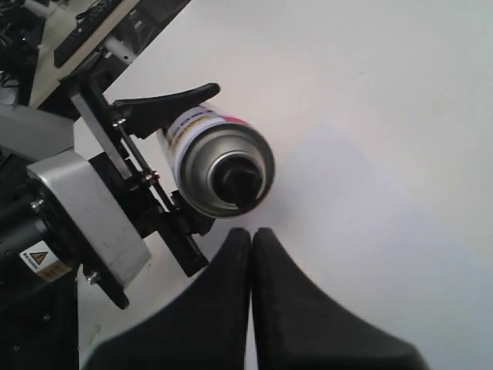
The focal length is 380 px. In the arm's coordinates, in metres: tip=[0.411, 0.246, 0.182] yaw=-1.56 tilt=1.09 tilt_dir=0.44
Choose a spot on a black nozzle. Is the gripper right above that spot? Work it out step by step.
Black nozzle: pixel (236, 177)
Going straight down, the gripper lands at: (426, 354)
Gap right in the picture ≈ -0.041 m
Gap up in the picture ≈ 0.073 m
Picture right, in the arm's axes = (cos(yaw), sin(yaw)) = (cos(-1.56), sin(-1.56)) = (0.011, -1.000)
Picture up, in the arm's axes = (-sin(yaw), cos(yaw)) = (1.000, 0.011)
Move = gap right × picture right + gap up × picture up = -0.041 × (0.011, -1.000) + 0.073 × (1.000, 0.011) = (0.073, 0.042) m
Goal = tip + move = (0.411, 0.246) + (0.073, 0.042) = (0.484, 0.288) m
Length of the move = √(0.073² + 0.042²) = 0.084 m
Lined up (within 0.02 m)? 0.084 ≥ 0.02, so no
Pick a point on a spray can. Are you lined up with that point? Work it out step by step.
Spray can: pixel (219, 157)
Going straight down, the gripper lands at: (426, 354)
Gap right in the picture ≈ -0.051 m
Gap up in the picture ≈ 0.089 m
Picture right, in the arm's axes = (cos(yaw), sin(yaw)) = (cos(-1.56), sin(-1.56)) = (0.011, -1.000)
Picture up, in the arm's axes = (-sin(yaw), cos(yaw)) = (1.000, 0.011)
Move = gap right × picture right + gap up × picture up = -0.051 × (0.011, -1.000) + 0.089 × (1.000, 0.011) = (0.088, 0.052) m
Goal = tip + move = (0.411, 0.246) + (0.088, 0.052) = (0.499, 0.298) m
Length of the move = √(0.088² + 0.052²) = 0.102 m
Lined up (within 0.02 m)? 0.102 ≥ 0.02, so no
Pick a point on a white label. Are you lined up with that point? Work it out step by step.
White label: pixel (38, 256)
Going straight down, the gripper lands at: (426, 354)
Gap right in the picture ≈ -0.174 m
Gap up in the picture ≈ 0.048 m
Picture right, in the arm's axes = (cos(yaw), sin(yaw)) = (cos(-1.56), sin(-1.56)) = (0.011, -1.000)
Picture up, in the arm's axes = (-sin(yaw), cos(yaw)) = (1.000, 0.011)
Move = gap right × picture right + gap up × picture up = -0.174 × (0.011, -1.000) + 0.048 × (1.000, 0.011) = (0.046, 0.175) m
Goal = tip + move = (0.411, 0.246) + (0.046, 0.175) = (0.457, 0.421) m
Length of the move = √(0.046² + 0.175²) = 0.181 m
Lined up (within 0.02 m)? 0.181 ≥ 0.02, so no
